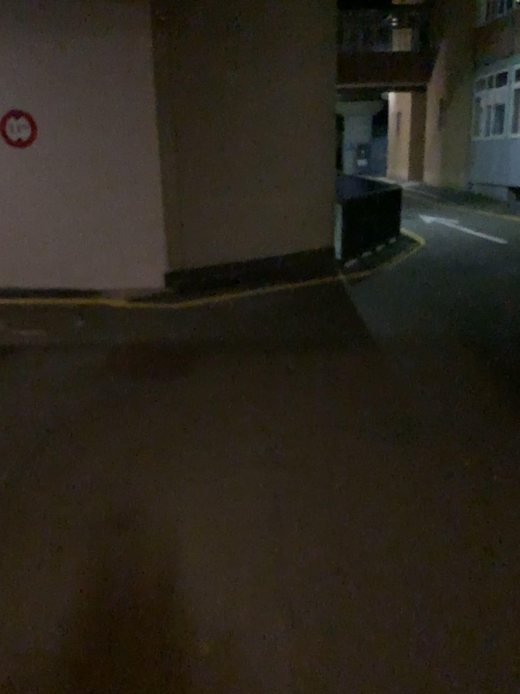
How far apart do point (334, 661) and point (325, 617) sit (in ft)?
0.66

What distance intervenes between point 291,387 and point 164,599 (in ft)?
7.60

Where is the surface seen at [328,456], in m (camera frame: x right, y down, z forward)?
(0.35, 0.57, 3.46)

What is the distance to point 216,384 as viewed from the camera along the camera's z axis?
4579 mm

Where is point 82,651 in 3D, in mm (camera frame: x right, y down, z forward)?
(-554, 956, 2082)

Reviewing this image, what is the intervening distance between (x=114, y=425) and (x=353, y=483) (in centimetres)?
151

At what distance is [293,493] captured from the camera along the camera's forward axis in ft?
10.1

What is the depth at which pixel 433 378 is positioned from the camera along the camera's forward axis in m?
4.56

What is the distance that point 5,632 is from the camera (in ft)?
7.14

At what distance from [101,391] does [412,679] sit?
298 centimetres

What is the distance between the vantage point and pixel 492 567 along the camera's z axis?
2469 millimetres

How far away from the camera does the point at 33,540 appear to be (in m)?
2.71

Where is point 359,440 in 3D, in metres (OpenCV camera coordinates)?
(0.54, 0.51, 3.63)

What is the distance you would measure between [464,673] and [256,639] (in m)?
0.64

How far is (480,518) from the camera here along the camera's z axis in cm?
281

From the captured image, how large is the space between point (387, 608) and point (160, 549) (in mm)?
905

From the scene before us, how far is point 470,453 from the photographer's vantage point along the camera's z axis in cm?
343

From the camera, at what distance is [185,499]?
3.03 m
